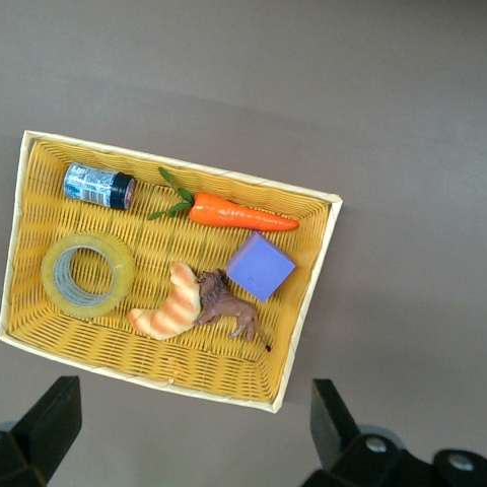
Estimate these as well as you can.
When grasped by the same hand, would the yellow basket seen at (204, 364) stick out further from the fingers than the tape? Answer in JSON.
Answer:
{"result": "yes"}
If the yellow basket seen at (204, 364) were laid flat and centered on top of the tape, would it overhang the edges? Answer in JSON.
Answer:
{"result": "yes"}
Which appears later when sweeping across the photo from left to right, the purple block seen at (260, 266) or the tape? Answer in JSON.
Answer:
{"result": "the purple block"}
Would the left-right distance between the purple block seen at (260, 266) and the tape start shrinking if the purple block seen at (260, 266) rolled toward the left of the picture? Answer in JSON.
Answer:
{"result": "yes"}
